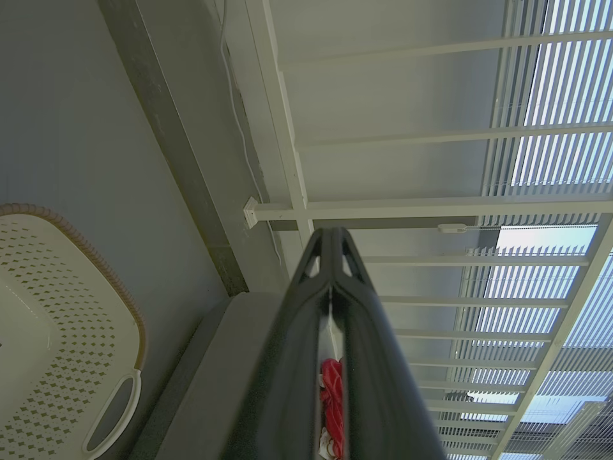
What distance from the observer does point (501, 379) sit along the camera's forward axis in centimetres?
133.9

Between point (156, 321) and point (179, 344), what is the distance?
0.338 ft

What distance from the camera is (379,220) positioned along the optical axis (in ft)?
3.626

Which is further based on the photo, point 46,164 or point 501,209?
point 501,209

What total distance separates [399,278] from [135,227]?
920 mm

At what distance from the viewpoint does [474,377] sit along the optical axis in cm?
135.8

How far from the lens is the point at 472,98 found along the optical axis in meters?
0.857

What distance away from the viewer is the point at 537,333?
3.733 feet

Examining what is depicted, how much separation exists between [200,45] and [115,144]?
1.064 ft

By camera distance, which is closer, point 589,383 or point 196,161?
point 196,161

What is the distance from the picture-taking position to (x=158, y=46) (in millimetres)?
578

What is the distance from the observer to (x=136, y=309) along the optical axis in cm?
44.4

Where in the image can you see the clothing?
(332, 400)

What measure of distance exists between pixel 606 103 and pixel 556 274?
56.4 centimetres

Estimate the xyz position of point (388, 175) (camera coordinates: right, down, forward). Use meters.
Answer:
(0.287, -0.192, 1.066)

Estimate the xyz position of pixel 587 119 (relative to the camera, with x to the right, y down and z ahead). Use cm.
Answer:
(70.2, -27.6, 71.2)

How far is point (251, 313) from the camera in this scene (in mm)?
735

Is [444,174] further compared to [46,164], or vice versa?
[444,174]
